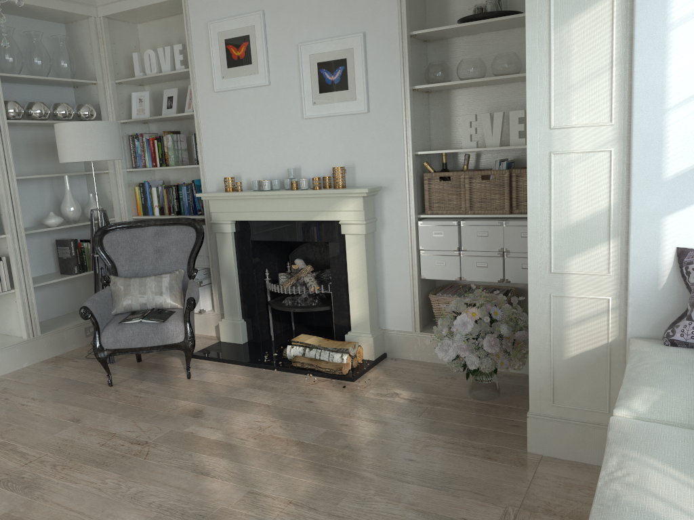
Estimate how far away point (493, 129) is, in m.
3.68
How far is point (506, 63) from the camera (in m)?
3.55
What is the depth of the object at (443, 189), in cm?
390.9
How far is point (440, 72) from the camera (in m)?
3.75
